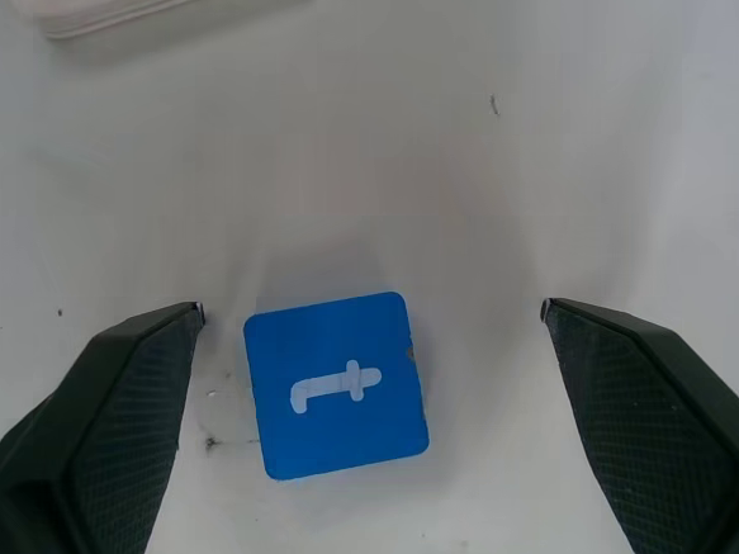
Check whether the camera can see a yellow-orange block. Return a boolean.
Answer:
False
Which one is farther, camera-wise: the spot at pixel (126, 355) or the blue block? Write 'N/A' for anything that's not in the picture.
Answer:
The blue block.
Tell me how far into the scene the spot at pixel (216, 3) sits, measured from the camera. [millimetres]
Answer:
About 107 mm.
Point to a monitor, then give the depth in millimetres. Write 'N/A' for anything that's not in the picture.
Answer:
N/A
